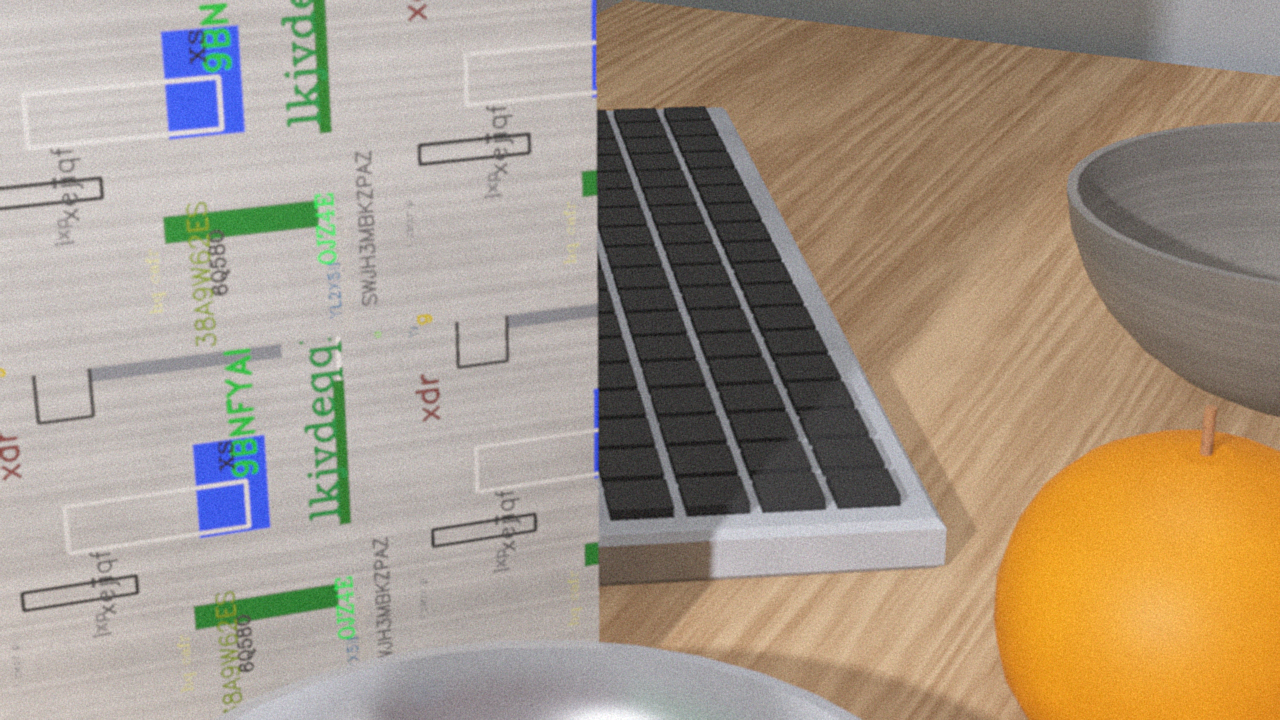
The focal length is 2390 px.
> What depth would a depth sensor at the camera report for pixel (578, 500), in inches?
20.0
> Give the depth of pixel (617, 714) relative to the camera. Answer in inches.
18.7
> I need to know which of pixel (1097, 411) and pixel (1031, 715) is farther from the camera.
pixel (1097, 411)
> Give me the range from the camera to pixel (605, 593). Answer in inches.
23.0
